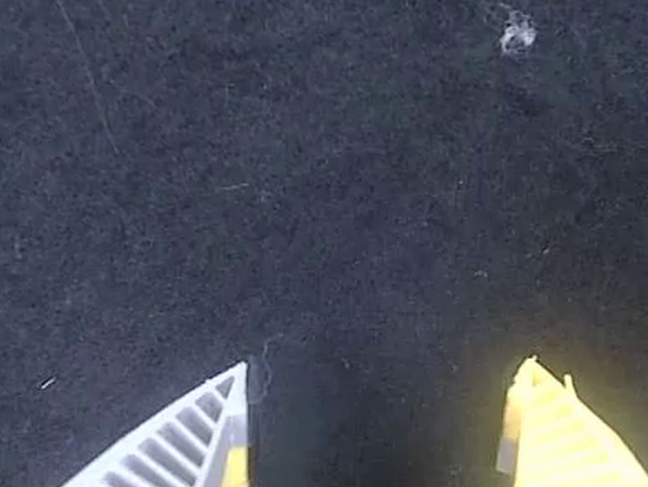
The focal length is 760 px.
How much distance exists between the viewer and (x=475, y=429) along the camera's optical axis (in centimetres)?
16.6

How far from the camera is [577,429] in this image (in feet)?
0.363

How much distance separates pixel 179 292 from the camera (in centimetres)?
15.5

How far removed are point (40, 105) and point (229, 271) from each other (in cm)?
4.8

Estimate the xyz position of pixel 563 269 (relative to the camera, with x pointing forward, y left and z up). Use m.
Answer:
(0.168, -0.054, -0.006)

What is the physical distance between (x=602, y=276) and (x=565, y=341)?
0.017 meters

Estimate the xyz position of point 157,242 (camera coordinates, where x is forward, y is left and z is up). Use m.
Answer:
(0.154, 0.034, 0.000)

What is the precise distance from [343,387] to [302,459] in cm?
1.8

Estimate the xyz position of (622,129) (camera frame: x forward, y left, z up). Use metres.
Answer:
(0.169, -0.066, 0.025)

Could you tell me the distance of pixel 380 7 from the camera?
0.523ft

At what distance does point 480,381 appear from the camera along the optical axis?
16.6 centimetres

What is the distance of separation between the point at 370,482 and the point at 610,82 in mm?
102

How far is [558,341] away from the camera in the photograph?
0.169 metres

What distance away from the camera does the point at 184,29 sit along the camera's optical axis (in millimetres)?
153

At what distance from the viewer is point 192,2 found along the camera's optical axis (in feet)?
0.502

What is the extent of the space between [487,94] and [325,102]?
3.5cm

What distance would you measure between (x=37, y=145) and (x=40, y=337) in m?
0.037

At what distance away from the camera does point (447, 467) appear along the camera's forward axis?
16.5cm
